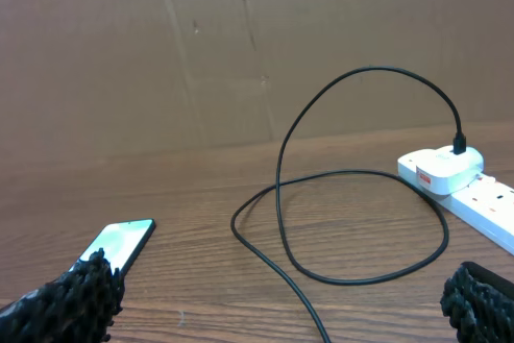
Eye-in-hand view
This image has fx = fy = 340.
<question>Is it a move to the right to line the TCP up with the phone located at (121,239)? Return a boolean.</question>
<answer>false</answer>
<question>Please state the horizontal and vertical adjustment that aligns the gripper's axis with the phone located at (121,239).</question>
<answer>22.0 cm to the left, 20.8 cm down</answer>
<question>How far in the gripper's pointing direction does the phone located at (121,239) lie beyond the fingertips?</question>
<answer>27.4 cm</answer>
